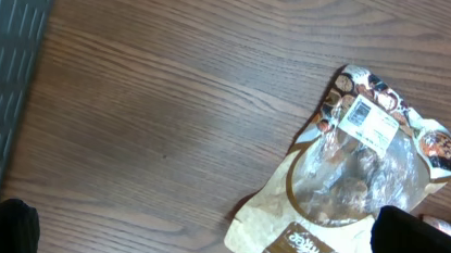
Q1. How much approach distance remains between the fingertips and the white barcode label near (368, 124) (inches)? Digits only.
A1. 9

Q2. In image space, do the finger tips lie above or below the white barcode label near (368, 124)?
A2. below

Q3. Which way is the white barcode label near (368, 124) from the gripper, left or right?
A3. right

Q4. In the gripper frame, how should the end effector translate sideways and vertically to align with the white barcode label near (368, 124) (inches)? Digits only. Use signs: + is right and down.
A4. 6, 4

